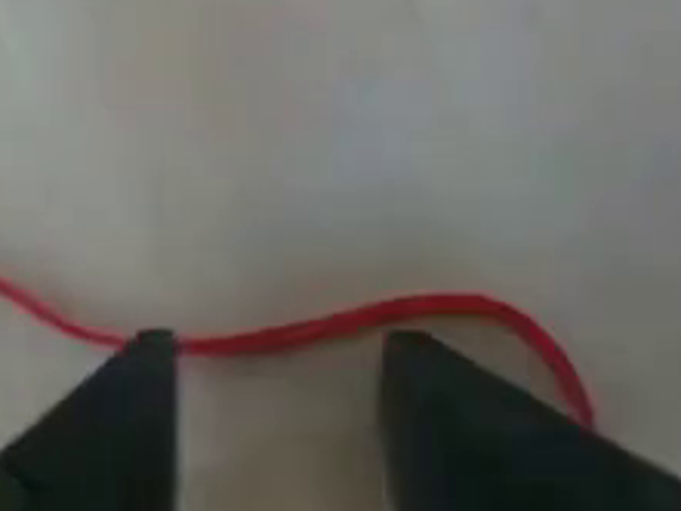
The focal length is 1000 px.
camera to the spot at (78,426) distance pls
In centimeters, please. Answer: 7.9 centimetres.
nearer the camera? the spot at (312,213) or the spot at (482,420) Answer: The spot at (482,420).
How far away from the viewer does the spot at (78,444) sit, in centimeters? Answer: 7.5 centimetres.
Checking: how far is the spot at (389,487) from my camera right now, in centimeters? Answer: 11.2 centimetres.
Roughly how far is the spot at (389,487) from the spot at (482,420) in the actual scene, in centimeters? Answer: 3.0 centimetres.
